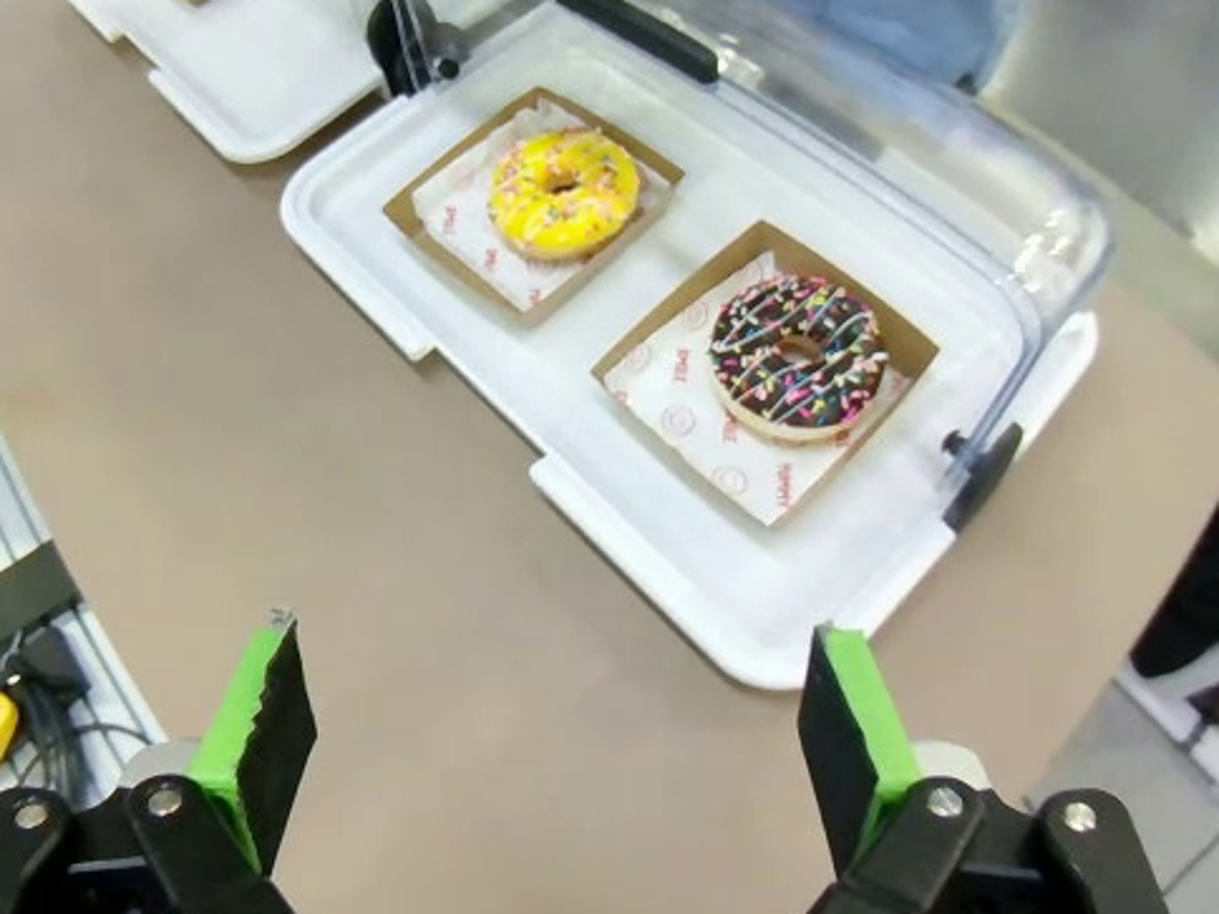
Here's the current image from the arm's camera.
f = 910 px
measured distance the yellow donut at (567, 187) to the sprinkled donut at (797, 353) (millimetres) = 182
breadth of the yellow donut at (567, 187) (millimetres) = 90
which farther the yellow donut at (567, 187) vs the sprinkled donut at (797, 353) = yellow donut
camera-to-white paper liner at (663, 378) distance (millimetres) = 500
